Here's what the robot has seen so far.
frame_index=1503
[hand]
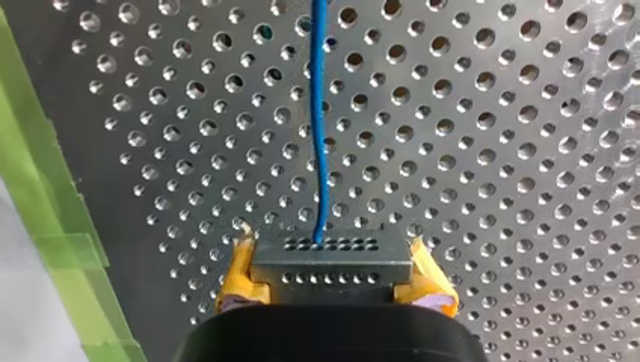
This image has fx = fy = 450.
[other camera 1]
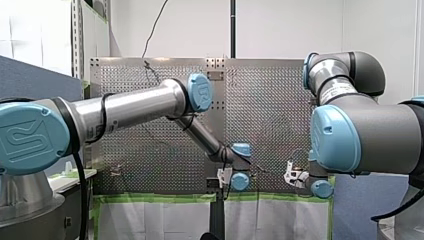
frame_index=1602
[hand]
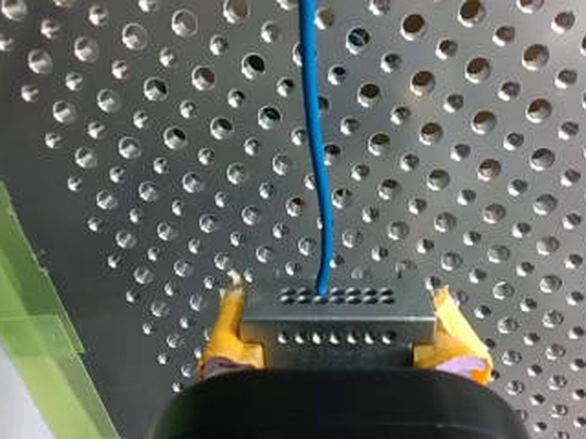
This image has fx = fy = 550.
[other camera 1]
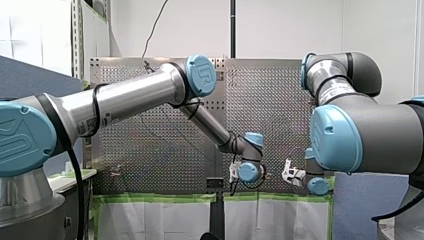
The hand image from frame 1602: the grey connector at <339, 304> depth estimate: 4.6 in
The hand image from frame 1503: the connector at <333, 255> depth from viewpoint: 4.7 in
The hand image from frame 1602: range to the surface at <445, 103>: 8.2 in
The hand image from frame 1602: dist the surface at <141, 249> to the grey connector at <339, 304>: 6.3 in
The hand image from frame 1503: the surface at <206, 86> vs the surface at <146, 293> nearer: The surface at <206, 86>
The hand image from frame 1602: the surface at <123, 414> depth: 12.2 in
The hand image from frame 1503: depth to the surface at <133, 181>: 10.1 in
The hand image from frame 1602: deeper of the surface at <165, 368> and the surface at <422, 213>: The surface at <165, 368>
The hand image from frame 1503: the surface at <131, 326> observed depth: 12.3 in
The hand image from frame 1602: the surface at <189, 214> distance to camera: 9.6 in
